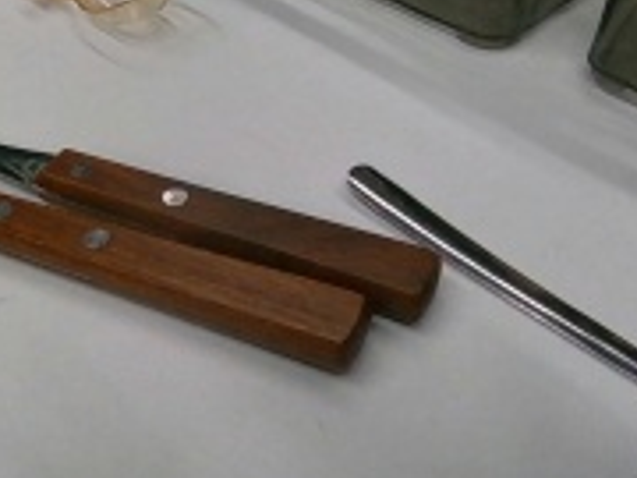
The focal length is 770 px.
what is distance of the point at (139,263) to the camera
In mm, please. about 162 mm
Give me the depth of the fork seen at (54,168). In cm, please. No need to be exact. about 18 cm
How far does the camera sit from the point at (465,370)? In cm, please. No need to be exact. about 16 cm
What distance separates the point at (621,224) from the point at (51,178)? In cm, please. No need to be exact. about 13 cm
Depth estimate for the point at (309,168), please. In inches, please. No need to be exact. about 8 in
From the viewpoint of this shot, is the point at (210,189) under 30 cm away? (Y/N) Y
